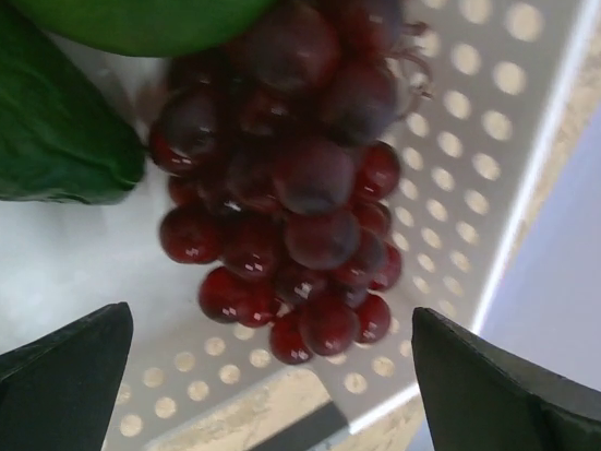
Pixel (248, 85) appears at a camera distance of 12 centimetres.
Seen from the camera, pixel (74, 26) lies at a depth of 9 centimetres.
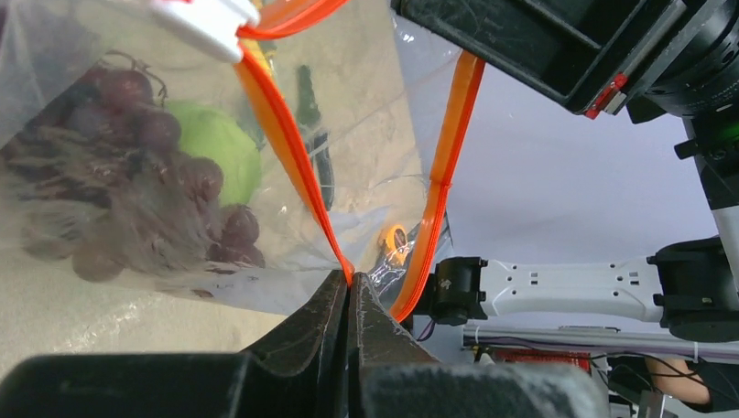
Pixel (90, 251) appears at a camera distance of 26 centimetres.
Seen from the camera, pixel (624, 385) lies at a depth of 80 centimetres.
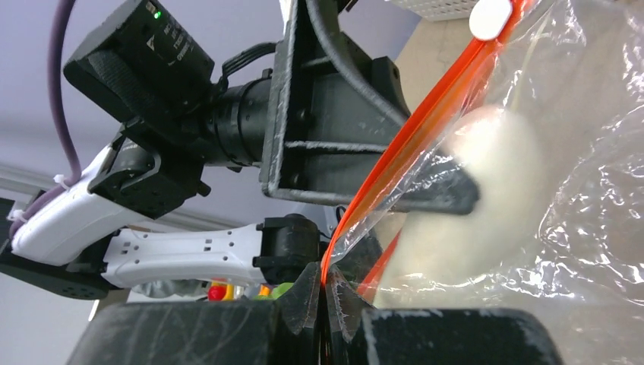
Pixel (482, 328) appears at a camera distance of 3 centimetres.
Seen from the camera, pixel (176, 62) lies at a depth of 19 centimetres.
